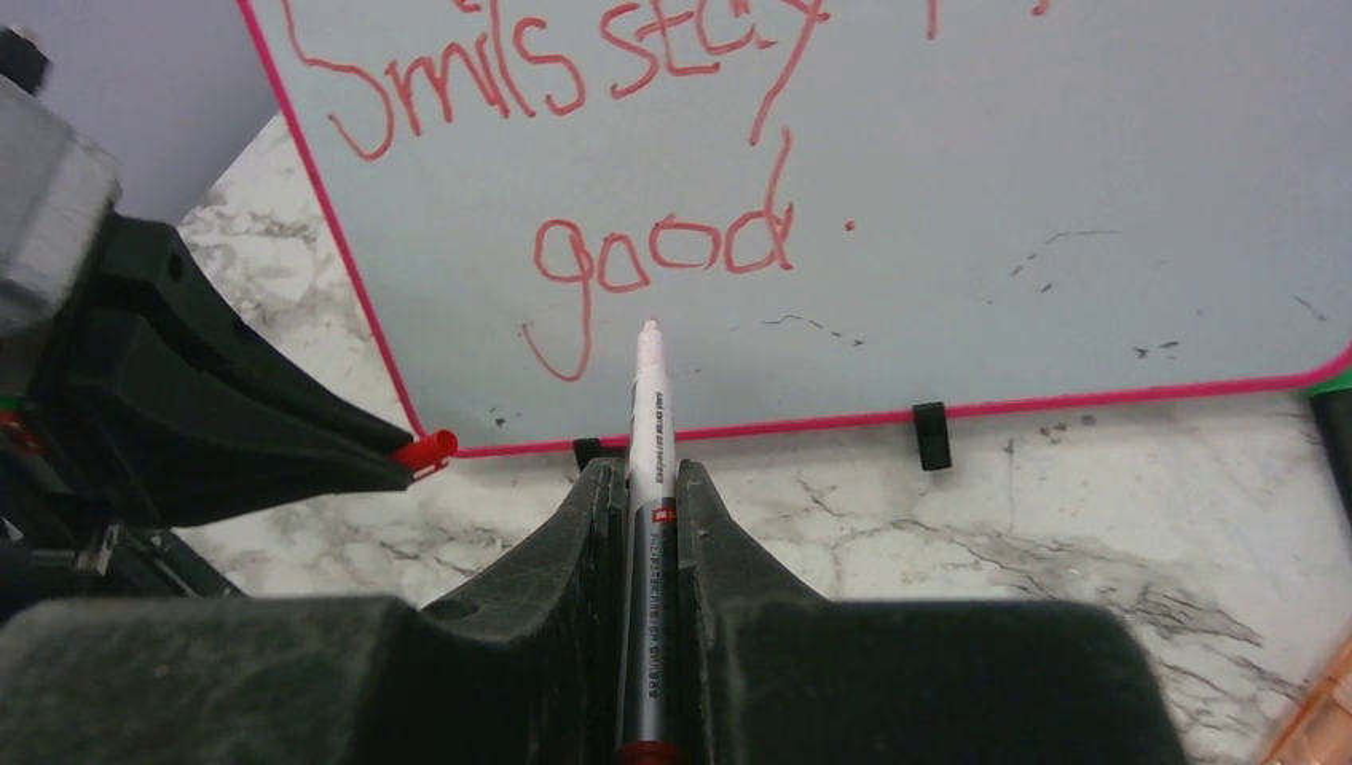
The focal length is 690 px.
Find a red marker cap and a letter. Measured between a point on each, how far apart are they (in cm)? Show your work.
Red marker cap: at (434, 447), depth ≈ 25.0 cm
Letter: at (542, 59), depth ≈ 27.1 cm
Difference across the image ≈ 15.5 cm
Depth difference = 27.1 − 25.0 = 2.1 cm
Distance = √(difference across the image² + depth difference²) = √(15.5² + 2.1²) = 15.6 cm
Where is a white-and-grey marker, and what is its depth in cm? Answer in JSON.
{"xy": [644, 620], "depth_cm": 10.4}
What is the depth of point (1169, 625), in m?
0.26
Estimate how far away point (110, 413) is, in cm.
16.2
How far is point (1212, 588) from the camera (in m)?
0.26
